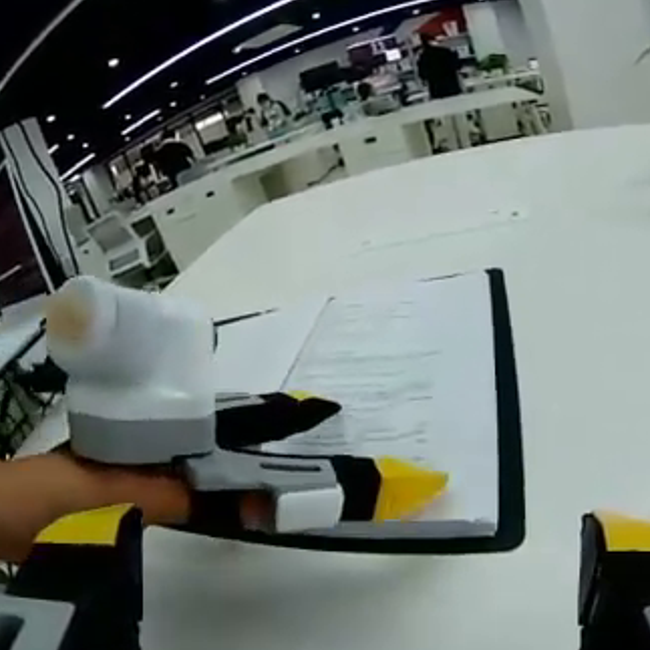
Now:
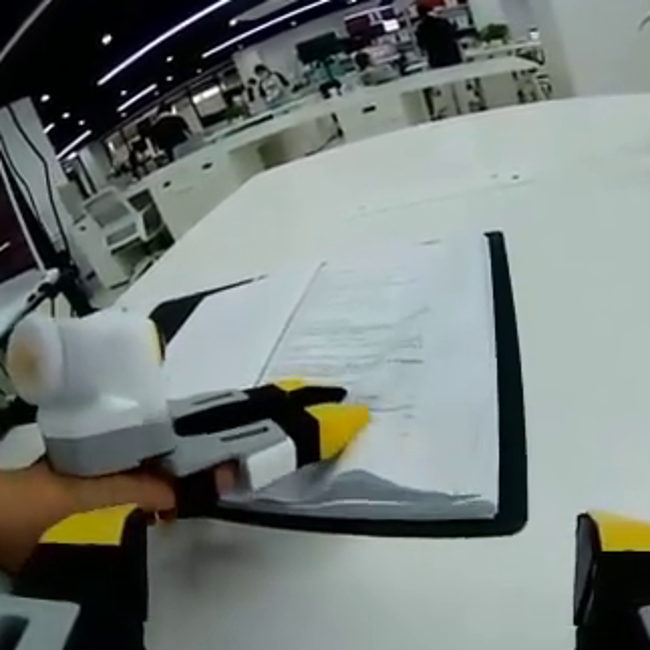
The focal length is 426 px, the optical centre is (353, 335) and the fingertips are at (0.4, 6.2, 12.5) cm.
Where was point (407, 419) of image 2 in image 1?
[417, 444]
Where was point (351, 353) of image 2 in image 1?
[359, 382]
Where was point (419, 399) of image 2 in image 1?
[426, 425]
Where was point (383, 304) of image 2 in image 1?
[389, 337]
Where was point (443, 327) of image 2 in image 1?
[446, 358]
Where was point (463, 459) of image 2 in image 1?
[465, 483]
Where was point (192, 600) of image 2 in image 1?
[198, 609]
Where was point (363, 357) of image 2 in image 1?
[371, 386]
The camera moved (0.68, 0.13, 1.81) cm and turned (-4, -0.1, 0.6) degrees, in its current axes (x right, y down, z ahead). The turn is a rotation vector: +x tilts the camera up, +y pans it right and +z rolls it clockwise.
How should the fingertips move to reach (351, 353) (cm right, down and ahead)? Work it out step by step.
In image 1: (359, 382)
Lens distortion: small
With the camera's turn undone = (359, 382) rotated by (4, 0.1, -0.6) degrees = (360, 352)
Shift in x = 360 − 351 = 9 px, too small to triangulate
Depth by eye ≈ 32.4 cm
Right of the camera = (x − centre x) × depth / focal length = (351 − 353) × 32.4 / 426 = -0.2 cm
Down from the camera = (y − centre y) × depth / focal length = (353 − 335) × 32.4 / 426 = 1.4 cm
Offset = (right, down, depth) − fingertips = (-0.2, 1.4, 32.4) − (0.4, 6.2, 12.5) = (-0.6, -4.8, 19.9) cm
Between the fingers? no
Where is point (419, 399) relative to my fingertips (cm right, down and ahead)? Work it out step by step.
In image 1: (426, 425)
Lens distortion: small
With the camera's turn undone = (426, 425) rotated by (4, 0.1, -0.6) degrees = (427, 394)
Shift in x = 427 − 419 = 8 px, too small to triangulate
Depth by eye ≈ 26.1 cm
Right of the camera = (x − centre x) × depth / focal length = (419 − 353) × 26.1 / 426 = 4.0 cm
Down from the camera = (y − centre y) × depth / focal length = (399 − 335) × 26.1 / 426 = 3.9 cm
Offset = (right, down, depth) − fingertips = (4.0, 3.9, 26.1) − (0.4, 6.2, 12.5) = (3.6, -2.3, 13.6) cm
Between the fingers? no
